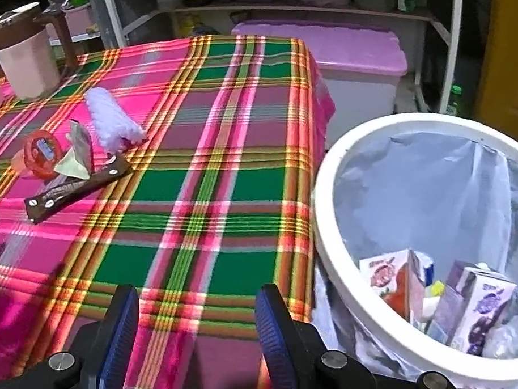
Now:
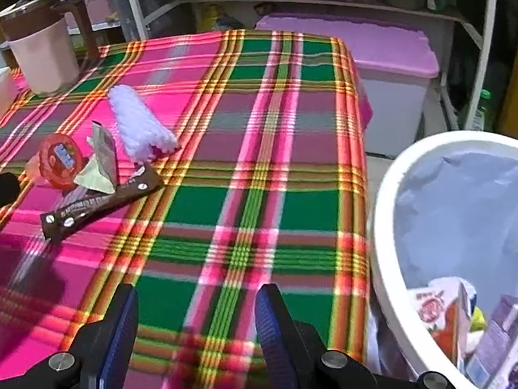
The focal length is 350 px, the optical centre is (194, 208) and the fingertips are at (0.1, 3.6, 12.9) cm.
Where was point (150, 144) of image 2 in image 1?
[120, 136]
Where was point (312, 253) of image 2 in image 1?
[259, 219]
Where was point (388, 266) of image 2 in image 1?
[328, 229]
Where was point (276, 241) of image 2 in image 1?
[228, 210]
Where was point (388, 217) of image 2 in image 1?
[329, 187]
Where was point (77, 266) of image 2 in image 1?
[56, 240]
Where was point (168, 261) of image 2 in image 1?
[134, 231]
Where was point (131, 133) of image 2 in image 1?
[104, 127]
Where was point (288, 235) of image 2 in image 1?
[238, 205]
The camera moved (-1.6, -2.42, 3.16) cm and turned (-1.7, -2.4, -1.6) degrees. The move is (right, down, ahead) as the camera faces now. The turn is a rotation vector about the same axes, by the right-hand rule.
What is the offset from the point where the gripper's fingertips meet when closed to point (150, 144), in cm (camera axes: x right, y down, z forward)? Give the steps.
Match in image 1: (120, 136)
Lens distortion: too large to triangulate
Estimated depth: about 26.6 cm
Right of the camera = (x - centre x) * depth / focal length = (150 - 194) * 26.6 / 350 = -3.3 cm
Down from the camera = (y - centre y) * depth / focal length = (144 - 208) * 26.6 / 350 = -4.9 cm
From the fingertips = (right, down, depth) - fingertips = (-3.3, -4.9, 26.6) - (0.1, 3.6, 12.9) = (-3.4, -8.5, 13.7) cm
Would the fingertips close on that exact spot? no
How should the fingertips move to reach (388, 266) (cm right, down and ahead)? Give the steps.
Match in image 1: (328, 229)
Lens distortion: too large to triangulate
Estimated depth: about 16.5 cm
Right of the camera: about 10.4 cm
Down from the camera: about 3.1 cm
From the fingertips = (right, down, depth) - fingertips = (10.4, 3.1, 16.5) - (0.1, 3.6, 12.9) = (10.3, -0.5, 3.6) cm
Would the fingertips close on that exact spot? no
